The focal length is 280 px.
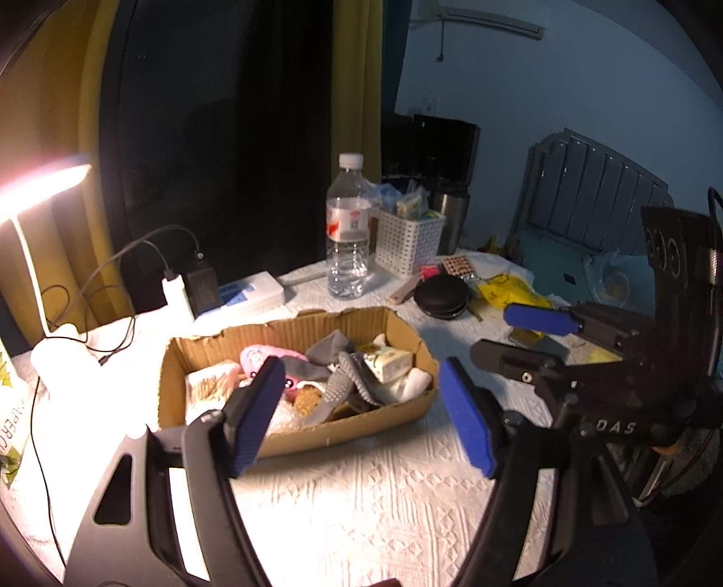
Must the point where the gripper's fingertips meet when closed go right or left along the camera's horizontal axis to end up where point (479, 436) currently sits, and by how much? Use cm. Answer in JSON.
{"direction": "right", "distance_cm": 3.8}

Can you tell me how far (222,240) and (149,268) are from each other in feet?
0.87

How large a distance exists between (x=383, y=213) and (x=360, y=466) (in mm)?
414

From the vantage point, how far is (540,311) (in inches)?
6.73

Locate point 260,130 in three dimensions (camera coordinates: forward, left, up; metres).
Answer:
(0.729, 0.316, 0.512)

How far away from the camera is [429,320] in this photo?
41.4 cm

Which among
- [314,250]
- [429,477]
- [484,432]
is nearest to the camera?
[484,432]

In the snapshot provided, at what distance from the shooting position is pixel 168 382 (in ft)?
0.70

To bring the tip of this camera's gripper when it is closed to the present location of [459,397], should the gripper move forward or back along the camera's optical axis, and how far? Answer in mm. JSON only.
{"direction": "back", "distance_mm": 38}

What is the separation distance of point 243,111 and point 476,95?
5.655 feet

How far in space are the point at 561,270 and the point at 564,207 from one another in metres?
0.62

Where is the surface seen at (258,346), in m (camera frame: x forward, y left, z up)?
(0.278, 0.108, -0.058)

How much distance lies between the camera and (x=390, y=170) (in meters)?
1.56

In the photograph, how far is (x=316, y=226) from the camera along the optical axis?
1.08 meters

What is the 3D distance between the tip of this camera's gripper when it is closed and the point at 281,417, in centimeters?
14.1

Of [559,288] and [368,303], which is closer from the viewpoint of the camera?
[368,303]

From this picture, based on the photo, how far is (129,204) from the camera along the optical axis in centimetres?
49.8

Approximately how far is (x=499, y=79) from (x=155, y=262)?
7.475 ft

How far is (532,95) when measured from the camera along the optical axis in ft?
4.36

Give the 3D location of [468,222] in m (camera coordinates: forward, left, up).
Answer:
(2.009, -0.850, 0.541)

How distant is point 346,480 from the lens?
8.26 inches

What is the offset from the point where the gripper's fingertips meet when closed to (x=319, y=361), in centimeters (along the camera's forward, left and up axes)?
(15.8, 4.3, -4.0)

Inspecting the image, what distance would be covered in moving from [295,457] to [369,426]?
7.9 centimetres

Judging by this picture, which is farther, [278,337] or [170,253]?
[170,253]

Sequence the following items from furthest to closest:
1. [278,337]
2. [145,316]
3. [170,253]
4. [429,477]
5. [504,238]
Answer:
[504,238] → [170,253] → [145,316] → [278,337] → [429,477]

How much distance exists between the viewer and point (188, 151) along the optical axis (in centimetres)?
57.5

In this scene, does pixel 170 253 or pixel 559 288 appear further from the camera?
pixel 559 288
